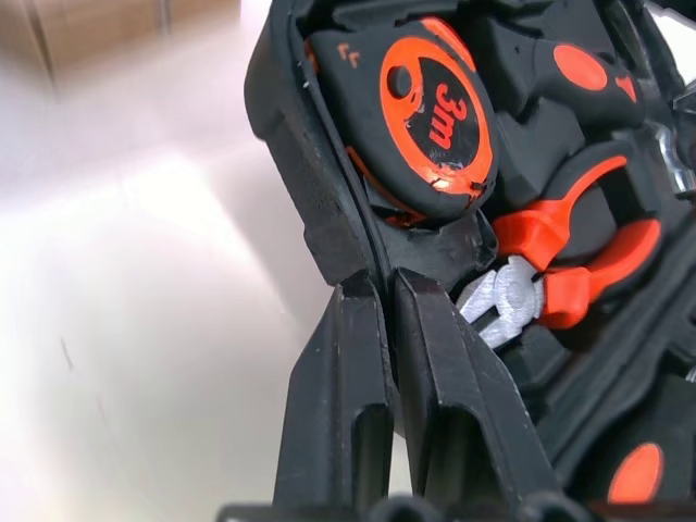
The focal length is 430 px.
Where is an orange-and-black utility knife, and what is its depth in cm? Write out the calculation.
Pixel: (402, 87)
Opposite edges: (377, 27), (455, 217)
Apparent size = sqrt((455 - 377)^2 + (217 - 27)^2) = 205 px
Actual size: about 4.7 cm
Distance from the camera = focal length * actual size / apparent size = 430 * 4.7 / 205 = 9.9 cm
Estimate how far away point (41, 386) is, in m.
0.140
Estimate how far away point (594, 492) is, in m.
0.096
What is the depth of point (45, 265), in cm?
17.0
